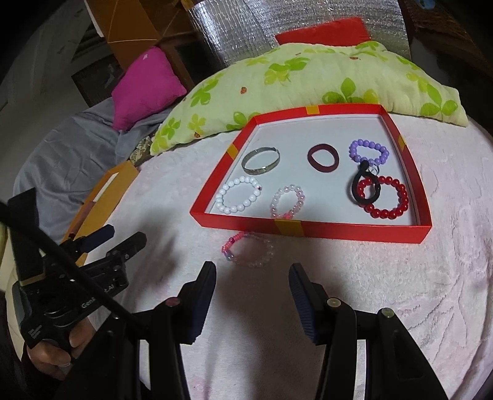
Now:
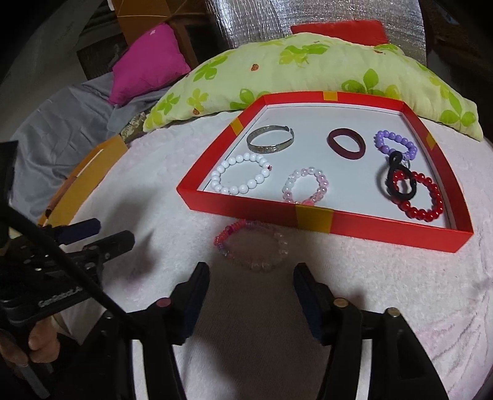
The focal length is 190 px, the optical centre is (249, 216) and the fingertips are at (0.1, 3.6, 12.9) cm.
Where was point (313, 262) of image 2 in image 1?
[293, 259]
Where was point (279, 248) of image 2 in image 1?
[267, 250]
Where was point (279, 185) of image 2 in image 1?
[267, 202]
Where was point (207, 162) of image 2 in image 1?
[211, 187]
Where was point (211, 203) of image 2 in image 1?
[217, 221]
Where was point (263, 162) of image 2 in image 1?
[255, 183]
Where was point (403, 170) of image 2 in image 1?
[370, 176]
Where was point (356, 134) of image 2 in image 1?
[331, 148]
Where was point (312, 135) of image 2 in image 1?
[295, 153]
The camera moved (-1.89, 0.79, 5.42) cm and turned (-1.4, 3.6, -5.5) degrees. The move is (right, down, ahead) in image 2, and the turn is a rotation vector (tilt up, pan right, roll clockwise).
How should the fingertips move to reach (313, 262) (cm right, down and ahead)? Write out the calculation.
Match in image 1: (293, 259)
Lens distortion: small
Corrected for the turn = (293, 259) rotated by (1.4, -3.6, 5.5) degrees = (276, 257)
Parallax in x = 276 - 313 = -37 px
Pixels from centre = 276 - 249 = 27 px
Depth = (focal length · move right - pixels from centre · move ahead) / parallax = (190 · (-1.89) - 27 · 5.42) / (-37) = (-359.1 - 146.34) / (-37) = -505.44 / (-37) = 13.7 cm
Right of the camera ≈ 4.9 cm
Down from the camera ≈ 3.5 cm
Offset = (right, down, depth) - fingertips = (4.9, 3.5, 13.7) - (0.1, 3.6, 12.9) = (4.8, -0.1, 0.8) cm
Would the fingertips close on that exact spot? maybe
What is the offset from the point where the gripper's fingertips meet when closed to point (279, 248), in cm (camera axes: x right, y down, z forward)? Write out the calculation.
Match in image 1: (267, 250)
Lens distortion: small
Corrected for the turn = (267, 250) rotated by (1.4, -3.6, 5.5) degrees = (252, 246)
Parallax in x = 252 - 279 = -27 px
Pixels from centre = 252 - 249 = 3 px
Depth = (focal length · move right - pixels from centre · move ahead) / parallax = (190 · (-1.89) - 3 · 5.42) / (-27) = (-359.1 - 16.26) / (-27) = -375.36 / (-27) = 13.9 cm
Right of the camera = (x - centre x) · depth / focal length = (279 - 249) · 13.9 / 190 = 2.2 cm
Down from the camera = (y - centre y) · depth / focal length = (248 - 216) · 13.9 / 190 = 2.3 cm
Offset = (right, down, depth) - fingertips = (2.2, 2.3, 13.9) - (0.1, 3.6, 12.9) = (2.1, -1.3, 1.0) cm
Would the fingertips close on that exact spot? maybe
